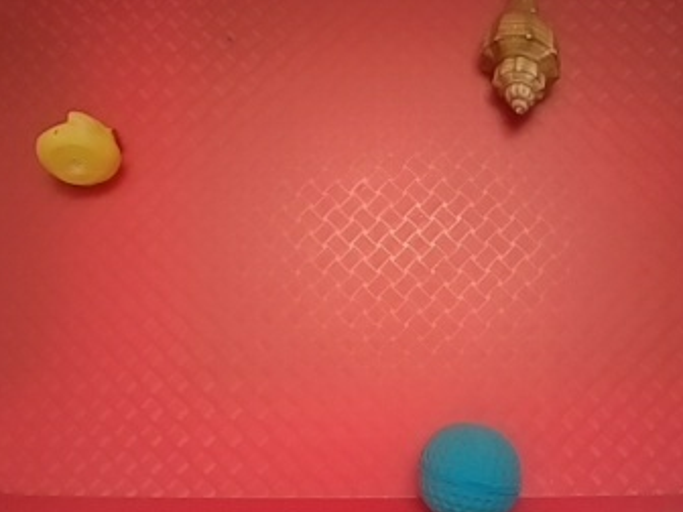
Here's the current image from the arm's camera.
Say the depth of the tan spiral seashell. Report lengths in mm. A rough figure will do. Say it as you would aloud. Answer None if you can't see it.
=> three hundred eight millimetres
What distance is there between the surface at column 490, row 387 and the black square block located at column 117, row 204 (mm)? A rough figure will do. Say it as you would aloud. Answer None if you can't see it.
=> None
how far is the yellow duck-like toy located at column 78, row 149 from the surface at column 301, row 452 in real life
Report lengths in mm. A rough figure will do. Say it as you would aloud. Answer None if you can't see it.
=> one hundred seventy millimetres
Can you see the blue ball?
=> yes
